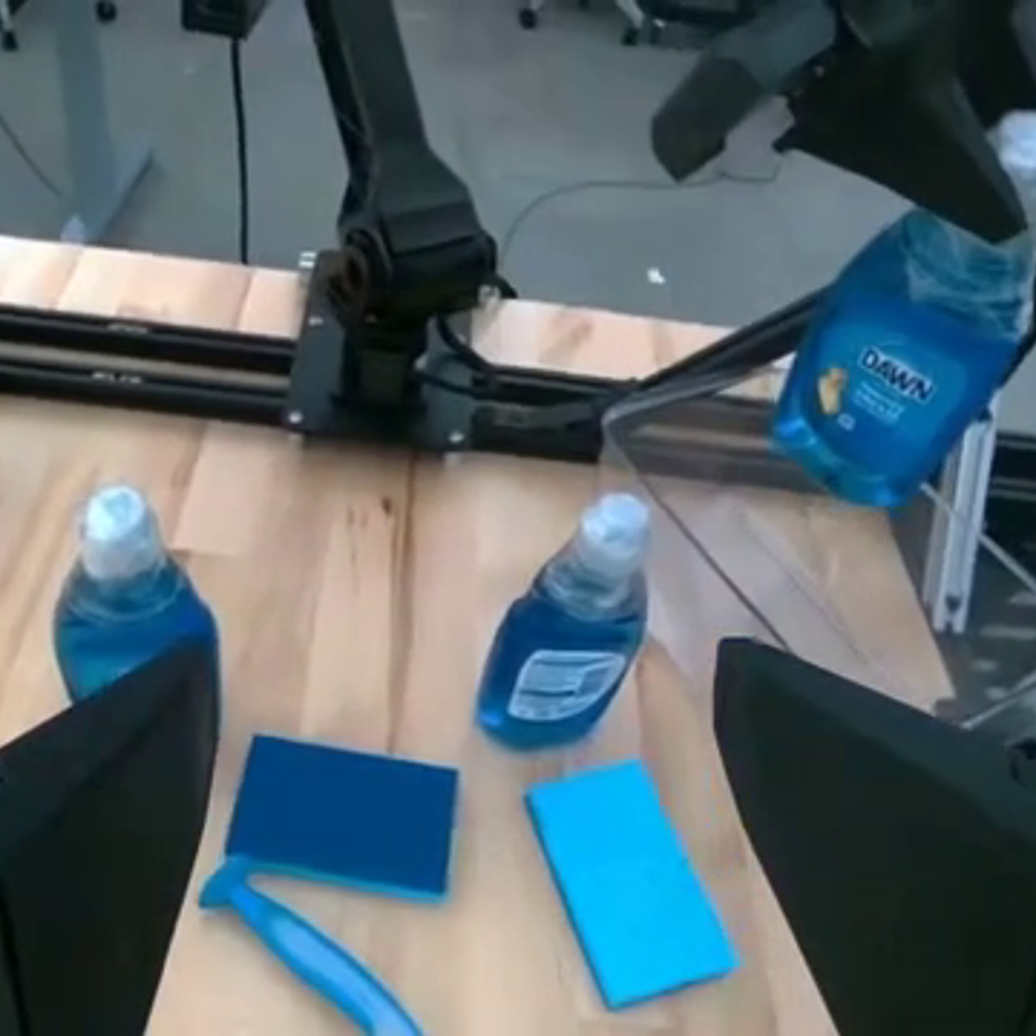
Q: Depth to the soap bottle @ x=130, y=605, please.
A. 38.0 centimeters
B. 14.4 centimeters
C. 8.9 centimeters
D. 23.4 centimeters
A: A
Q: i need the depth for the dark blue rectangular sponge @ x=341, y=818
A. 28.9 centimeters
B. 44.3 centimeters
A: B
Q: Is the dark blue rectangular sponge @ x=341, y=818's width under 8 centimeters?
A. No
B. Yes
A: B
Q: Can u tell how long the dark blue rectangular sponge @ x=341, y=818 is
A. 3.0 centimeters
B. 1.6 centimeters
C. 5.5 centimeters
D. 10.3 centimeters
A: D
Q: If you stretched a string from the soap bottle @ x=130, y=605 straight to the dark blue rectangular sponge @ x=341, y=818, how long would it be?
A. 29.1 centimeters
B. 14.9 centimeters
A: B
